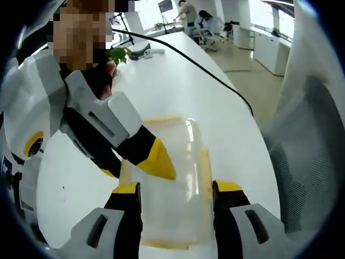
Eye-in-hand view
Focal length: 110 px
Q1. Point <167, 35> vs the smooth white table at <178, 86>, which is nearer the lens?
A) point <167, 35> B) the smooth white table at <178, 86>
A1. B)

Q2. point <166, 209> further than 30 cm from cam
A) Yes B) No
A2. B)

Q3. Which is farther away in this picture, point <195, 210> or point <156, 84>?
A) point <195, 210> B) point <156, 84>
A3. B)

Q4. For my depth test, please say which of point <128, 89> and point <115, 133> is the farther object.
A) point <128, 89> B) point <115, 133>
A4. A)

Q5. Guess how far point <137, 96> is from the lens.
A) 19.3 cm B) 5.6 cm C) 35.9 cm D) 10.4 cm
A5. C)

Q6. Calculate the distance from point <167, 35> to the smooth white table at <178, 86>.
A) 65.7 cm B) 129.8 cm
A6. B)

